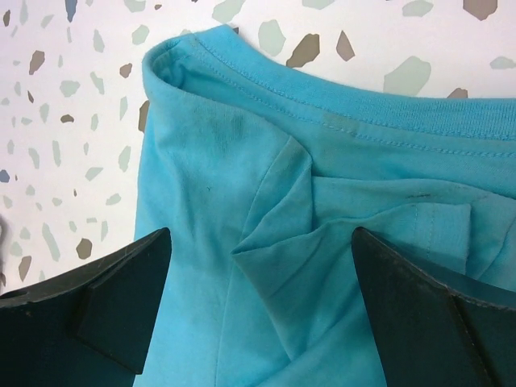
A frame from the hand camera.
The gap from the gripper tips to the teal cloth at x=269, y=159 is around 3.6 centimeters.
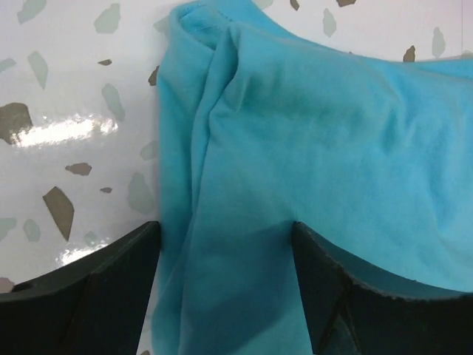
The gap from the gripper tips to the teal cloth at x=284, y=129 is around 5.8 centimeters.
